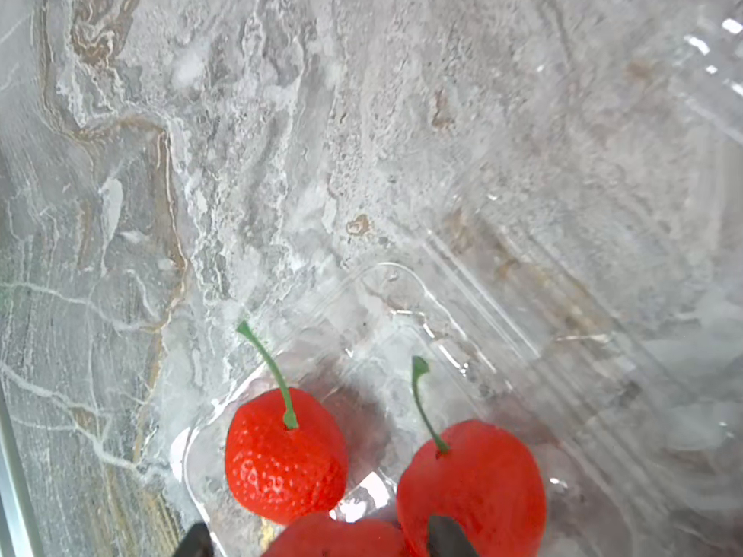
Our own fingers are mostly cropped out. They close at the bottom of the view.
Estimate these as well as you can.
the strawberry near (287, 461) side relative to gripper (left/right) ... Left
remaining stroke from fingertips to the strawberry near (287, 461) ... 4cm
